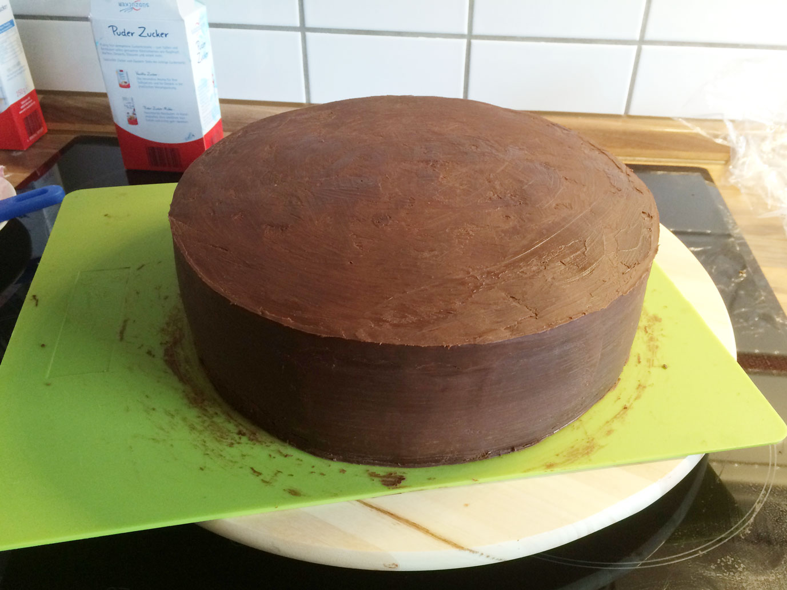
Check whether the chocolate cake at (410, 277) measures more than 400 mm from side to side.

no

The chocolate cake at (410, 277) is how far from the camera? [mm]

approximately 482 mm

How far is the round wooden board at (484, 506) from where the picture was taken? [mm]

approximately 500 mm

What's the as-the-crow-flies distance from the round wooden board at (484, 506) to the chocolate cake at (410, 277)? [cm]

approximately 12.8 cm

